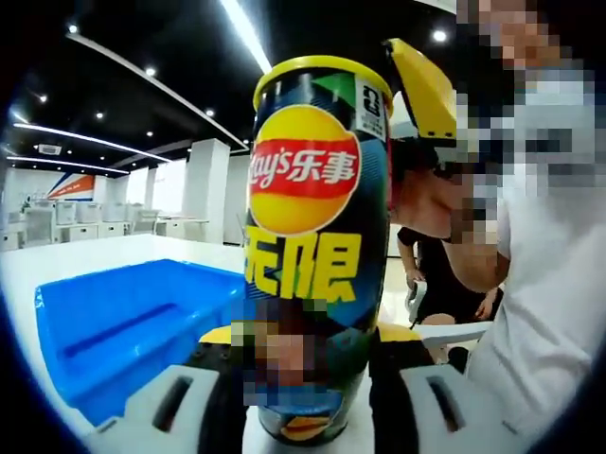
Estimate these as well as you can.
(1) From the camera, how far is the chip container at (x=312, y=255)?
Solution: Somewhere near 0.055 meters.
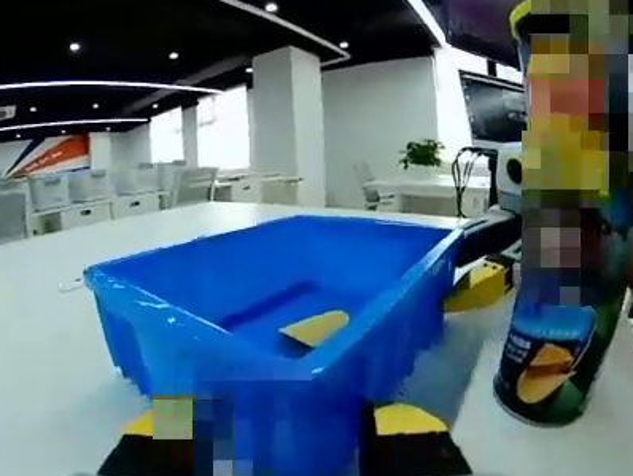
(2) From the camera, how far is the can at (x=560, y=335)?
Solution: Somewhere near 0.118 meters.
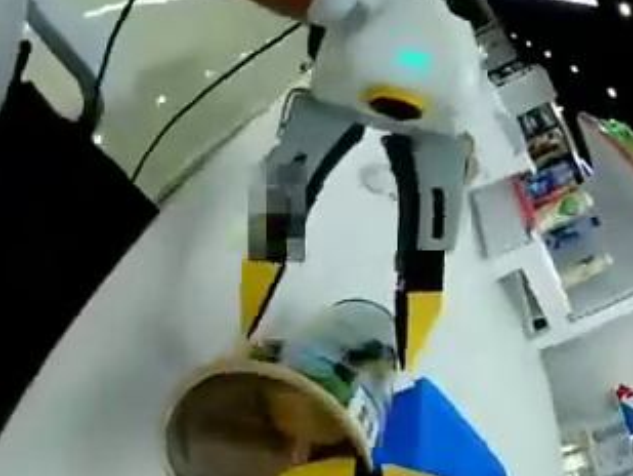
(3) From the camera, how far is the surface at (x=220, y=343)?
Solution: Somewhere near 0.247 meters.
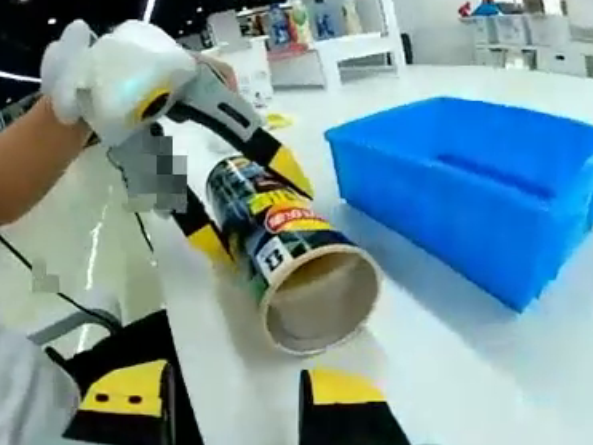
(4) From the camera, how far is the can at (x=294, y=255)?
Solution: Somewhere near 0.166 meters.
